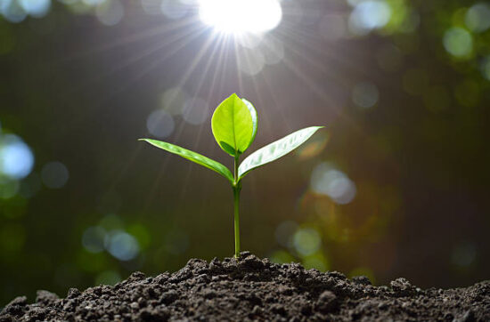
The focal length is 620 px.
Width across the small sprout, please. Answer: approx. 10.5 centimetres
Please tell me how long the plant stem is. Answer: approx. 5.9 centimetres
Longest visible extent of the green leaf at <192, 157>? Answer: approx. 5.6 centimetres
